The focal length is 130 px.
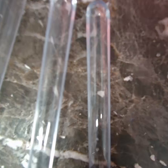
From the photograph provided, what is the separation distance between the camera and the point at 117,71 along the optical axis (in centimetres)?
8.5

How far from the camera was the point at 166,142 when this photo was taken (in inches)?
3.36

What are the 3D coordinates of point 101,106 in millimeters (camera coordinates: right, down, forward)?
(13, 15, 87)

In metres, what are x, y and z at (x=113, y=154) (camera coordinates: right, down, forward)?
(0.022, 0.048, 0.089)

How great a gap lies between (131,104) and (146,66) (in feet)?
0.084

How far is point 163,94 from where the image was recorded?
0.084 metres

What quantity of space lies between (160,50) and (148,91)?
0.086 ft

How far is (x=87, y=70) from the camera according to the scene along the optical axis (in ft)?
0.284

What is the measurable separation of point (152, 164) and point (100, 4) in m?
0.109

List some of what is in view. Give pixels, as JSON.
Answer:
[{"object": "slim clear plastic test tube", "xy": [98, 80]}]

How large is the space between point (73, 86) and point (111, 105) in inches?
1.12

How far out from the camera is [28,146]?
0.304 feet

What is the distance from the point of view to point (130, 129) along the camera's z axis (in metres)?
0.087

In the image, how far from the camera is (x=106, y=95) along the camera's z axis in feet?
0.282

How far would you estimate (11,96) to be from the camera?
0.299 feet
